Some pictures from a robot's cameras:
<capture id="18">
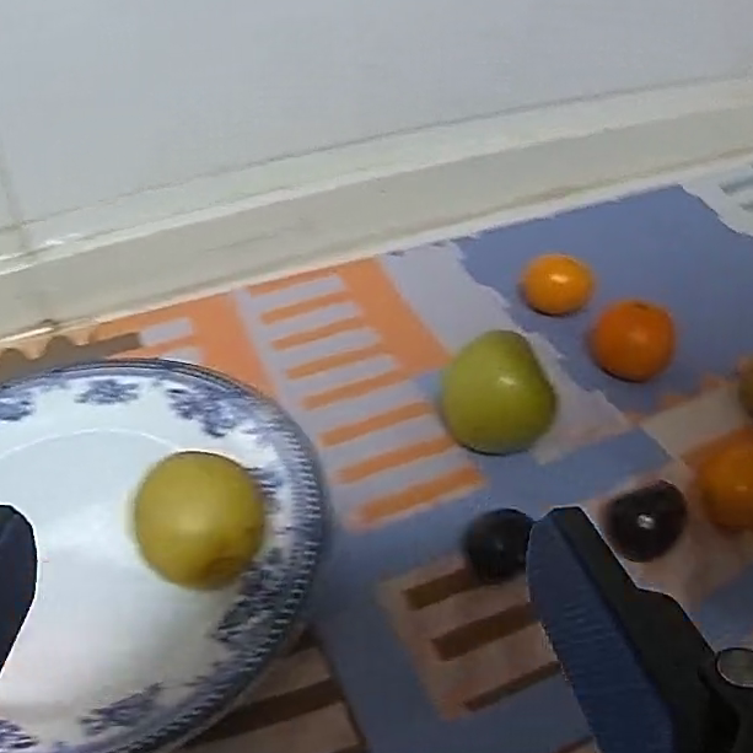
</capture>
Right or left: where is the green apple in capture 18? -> right
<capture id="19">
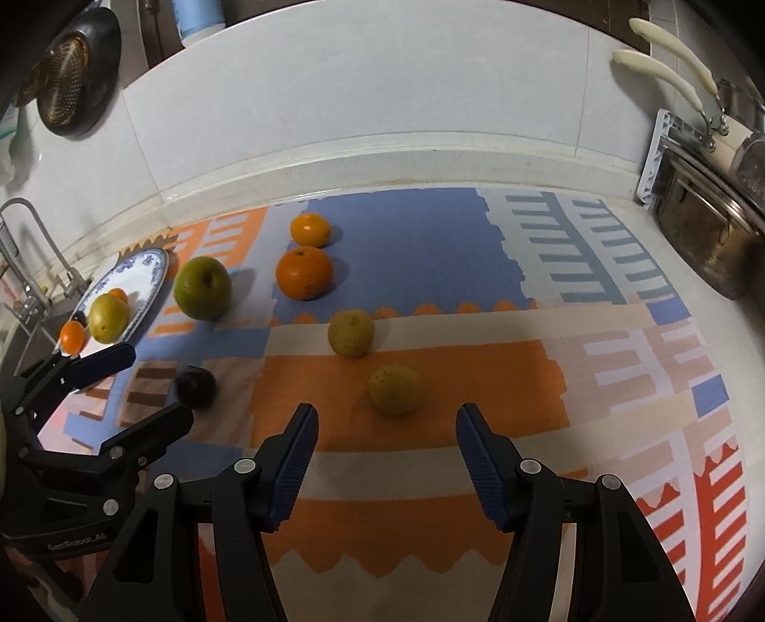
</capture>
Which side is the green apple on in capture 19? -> left
